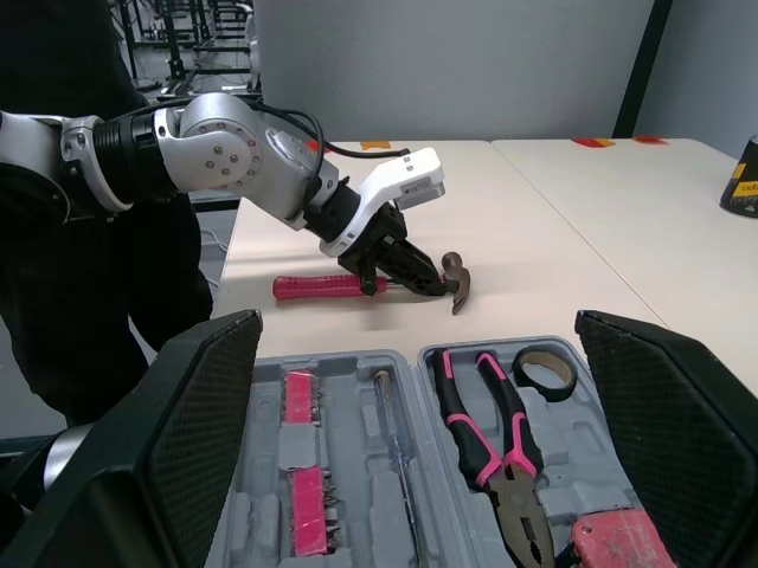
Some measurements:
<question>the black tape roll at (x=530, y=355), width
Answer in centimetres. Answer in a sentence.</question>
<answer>The real width of the black tape roll at (x=530, y=355) is roughly 4 centimetres.</answer>
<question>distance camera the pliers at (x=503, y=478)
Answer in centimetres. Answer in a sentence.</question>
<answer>In this image, the depth of the pliers at (x=503, y=478) is roughly 25 centimetres.</answer>
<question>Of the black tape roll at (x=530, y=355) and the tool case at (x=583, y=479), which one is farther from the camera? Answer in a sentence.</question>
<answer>In terms of distance to the camera, between the tool case at (x=583, y=479) and the black tape roll at (x=530, y=355) the larger belongs to the black tape roll.</answer>
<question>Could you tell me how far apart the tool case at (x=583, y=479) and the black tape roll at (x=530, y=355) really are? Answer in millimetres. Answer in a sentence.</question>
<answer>The tool case at (x=583, y=479) and the black tape roll at (x=530, y=355) sit about 96 millimetres from each other.</answer>
